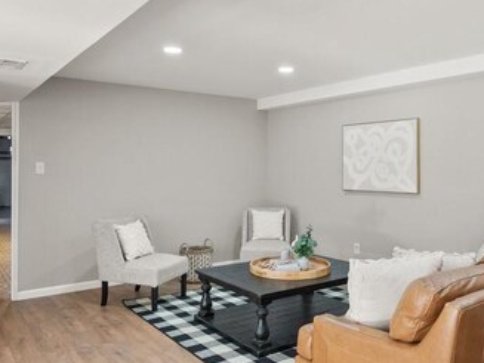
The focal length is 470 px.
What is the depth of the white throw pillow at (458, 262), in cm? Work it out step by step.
Opposite edges: (441, 262), (475, 261)
Physical size ~ 17.0 cm
Size in pixels = sqrt((475 - 441)**2 + (262 - 261)**2) = 34 px
Distance from the camera = focal length * physical size / size in pixels = 470 * 17.0 / 34 = 235.0 cm
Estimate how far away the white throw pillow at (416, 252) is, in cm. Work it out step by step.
Opposite edges: (391, 254), (443, 261)
Physical size ~ 27.4 cm
Size in pixels = sqrt((443 - 391)**2 + (261 - 254)**2) = 52 px
Distance from the camera = focal length * physical size / size in pixels = 470 * 27.4 / 52 = 247.7 cm
